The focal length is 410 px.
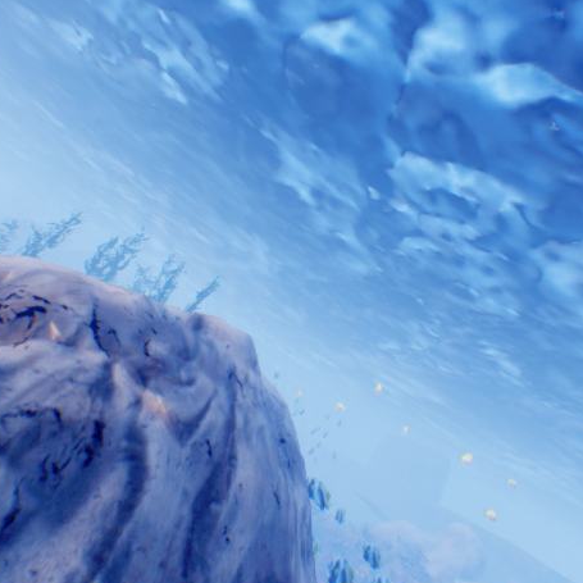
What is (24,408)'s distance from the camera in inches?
125

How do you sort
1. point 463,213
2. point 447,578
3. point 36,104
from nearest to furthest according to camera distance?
1. point 463,213
2. point 447,578
3. point 36,104

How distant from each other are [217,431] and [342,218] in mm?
12946

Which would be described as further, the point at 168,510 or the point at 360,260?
the point at 360,260

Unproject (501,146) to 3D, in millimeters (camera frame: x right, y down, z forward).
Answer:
(4994, -3454, 9225)

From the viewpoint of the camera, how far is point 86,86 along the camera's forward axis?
19.0 m

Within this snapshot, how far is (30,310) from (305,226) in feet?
51.1

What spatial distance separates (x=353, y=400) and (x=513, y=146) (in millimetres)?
53285

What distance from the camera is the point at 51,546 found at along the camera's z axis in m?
2.97

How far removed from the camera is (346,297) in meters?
24.2

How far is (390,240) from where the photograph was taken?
621 inches

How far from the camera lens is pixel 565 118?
7801 millimetres

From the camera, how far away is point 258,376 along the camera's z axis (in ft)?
20.1

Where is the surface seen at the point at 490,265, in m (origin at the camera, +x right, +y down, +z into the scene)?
(6.76, -0.92, 13.60)

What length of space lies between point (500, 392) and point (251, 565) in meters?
23.2

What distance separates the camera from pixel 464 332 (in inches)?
760

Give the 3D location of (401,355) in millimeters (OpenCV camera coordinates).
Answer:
(7526, 4203, 27996)

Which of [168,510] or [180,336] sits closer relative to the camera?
[168,510]

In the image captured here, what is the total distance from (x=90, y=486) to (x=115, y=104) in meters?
19.8

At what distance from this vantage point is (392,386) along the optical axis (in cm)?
3752

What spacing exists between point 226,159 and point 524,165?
39.6 feet

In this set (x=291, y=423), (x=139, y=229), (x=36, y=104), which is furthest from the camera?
(x=139, y=229)

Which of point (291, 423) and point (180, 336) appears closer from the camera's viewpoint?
point (180, 336)
